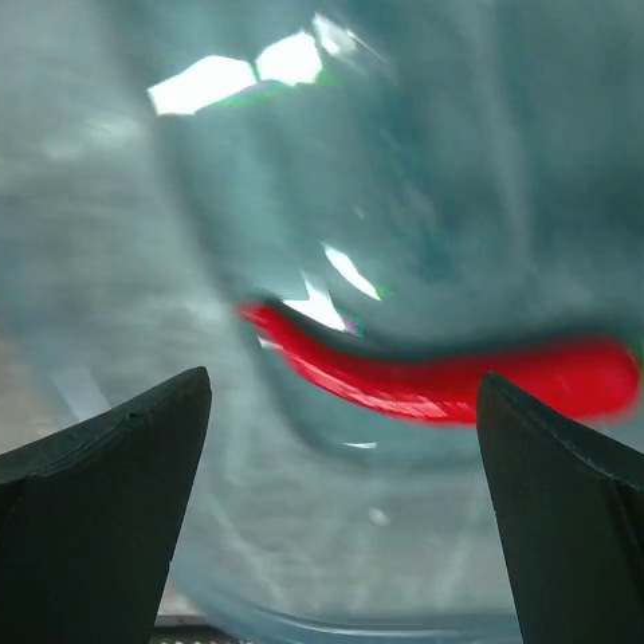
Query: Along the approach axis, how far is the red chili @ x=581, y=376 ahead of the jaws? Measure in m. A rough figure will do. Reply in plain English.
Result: Measured along the approach axis, the fingertips are short of the red chili @ x=581, y=376 by 0.03 meters.
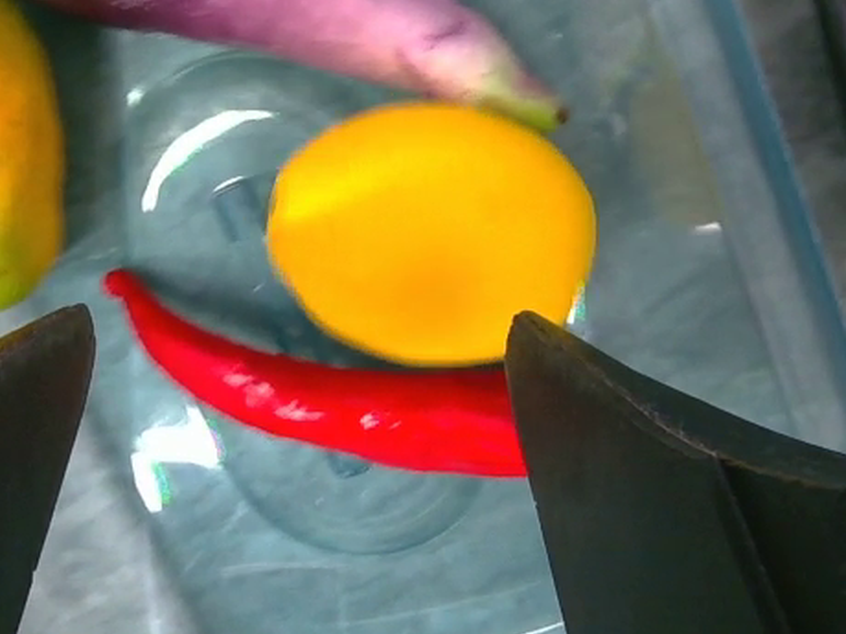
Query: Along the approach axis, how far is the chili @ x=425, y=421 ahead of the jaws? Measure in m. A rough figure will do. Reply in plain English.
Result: Measured along the approach axis, the fingertips are short of the chili @ x=425, y=421 by 0.01 meters.
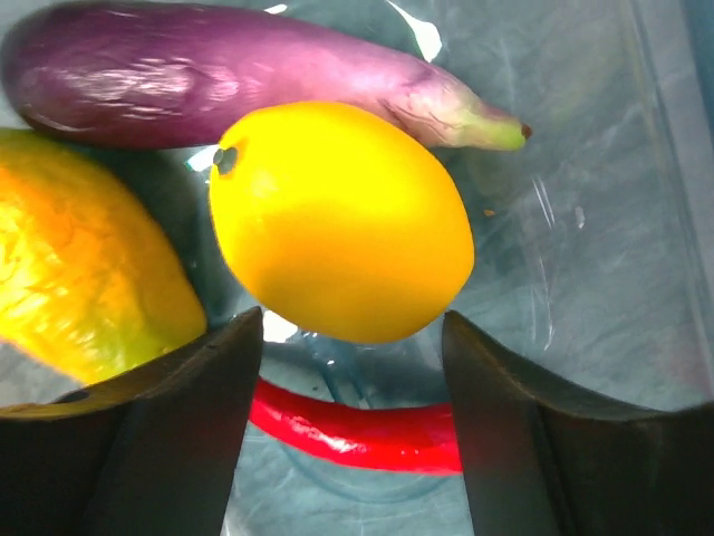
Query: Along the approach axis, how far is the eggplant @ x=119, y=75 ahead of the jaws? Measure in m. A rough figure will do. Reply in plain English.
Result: Measured along the approach axis, the fingertips are short of the eggplant @ x=119, y=75 by 0.04 meters.
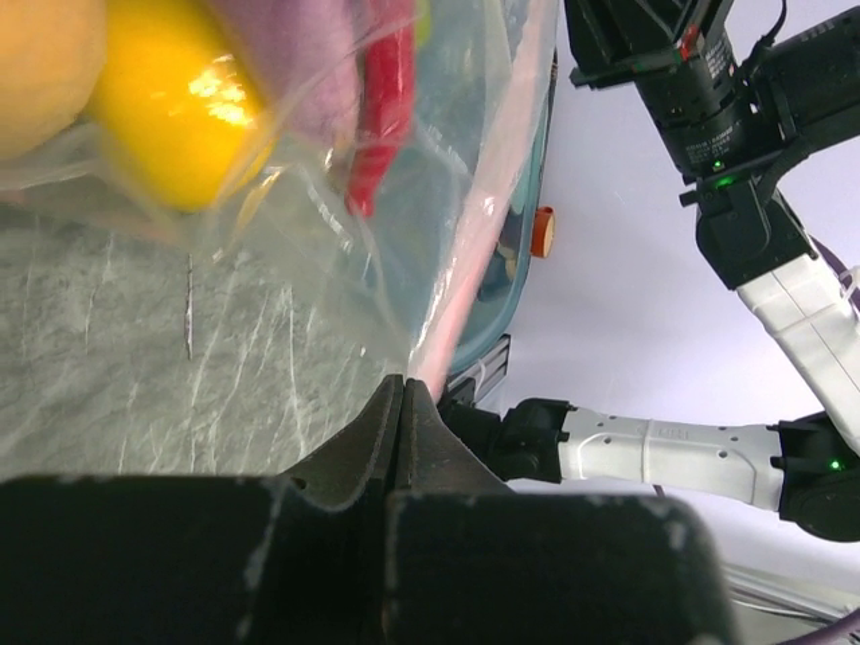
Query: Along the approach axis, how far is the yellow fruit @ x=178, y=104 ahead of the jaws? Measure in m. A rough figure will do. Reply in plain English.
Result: Measured along the approach axis, the fingertips are short of the yellow fruit @ x=178, y=104 by 0.06 meters.
